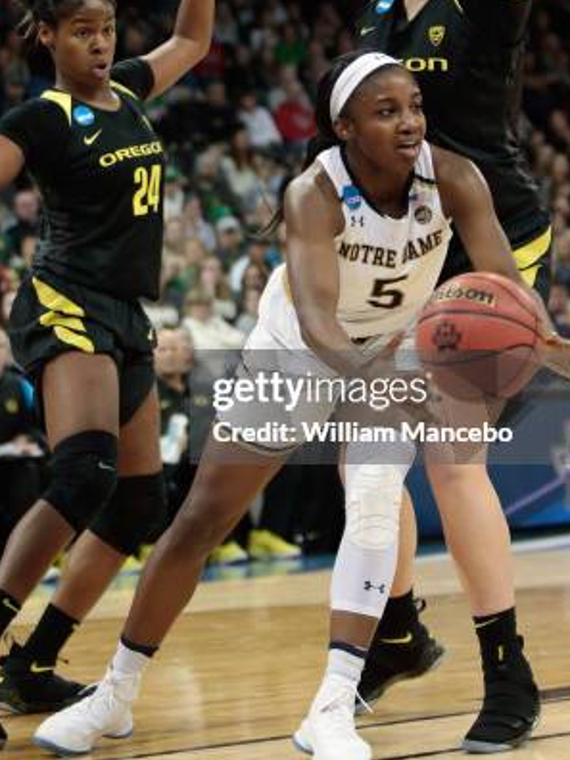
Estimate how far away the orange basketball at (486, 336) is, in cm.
423.0
